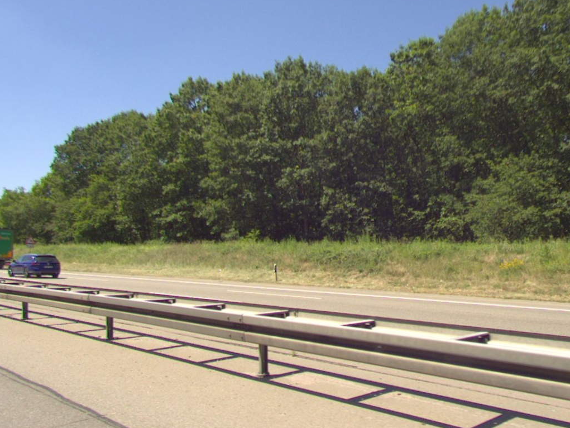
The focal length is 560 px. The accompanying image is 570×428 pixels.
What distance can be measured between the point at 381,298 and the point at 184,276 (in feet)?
79.5

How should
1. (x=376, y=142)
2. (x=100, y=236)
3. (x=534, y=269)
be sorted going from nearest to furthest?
(x=534, y=269), (x=376, y=142), (x=100, y=236)

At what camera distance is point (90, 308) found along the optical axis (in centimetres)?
913

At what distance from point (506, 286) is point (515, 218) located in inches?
438

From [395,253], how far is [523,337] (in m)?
22.7

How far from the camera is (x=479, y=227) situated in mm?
41075

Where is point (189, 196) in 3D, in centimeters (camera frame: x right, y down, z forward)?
(-1221, -218, 7482)

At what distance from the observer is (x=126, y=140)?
7923 centimetres

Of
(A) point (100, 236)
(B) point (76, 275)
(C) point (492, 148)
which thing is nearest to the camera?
(B) point (76, 275)

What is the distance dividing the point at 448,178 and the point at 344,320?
4230 cm

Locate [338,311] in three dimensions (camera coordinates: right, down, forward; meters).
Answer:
(1.55, 2.76, 16.08)

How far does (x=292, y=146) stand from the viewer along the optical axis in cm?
5692

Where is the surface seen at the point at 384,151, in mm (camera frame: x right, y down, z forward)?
(9558, -5832, 52930)

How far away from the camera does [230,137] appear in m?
61.8

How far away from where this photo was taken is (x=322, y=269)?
35.1 metres

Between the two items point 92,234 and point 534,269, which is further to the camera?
point 92,234

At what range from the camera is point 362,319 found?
44.6ft

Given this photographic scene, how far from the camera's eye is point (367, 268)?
32.1 m

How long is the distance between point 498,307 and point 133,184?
5941 centimetres

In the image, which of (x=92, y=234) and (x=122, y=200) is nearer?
(x=122, y=200)

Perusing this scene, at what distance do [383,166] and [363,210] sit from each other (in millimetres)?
5143

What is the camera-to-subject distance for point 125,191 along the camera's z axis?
73.7 meters

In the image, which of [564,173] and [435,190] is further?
[435,190]
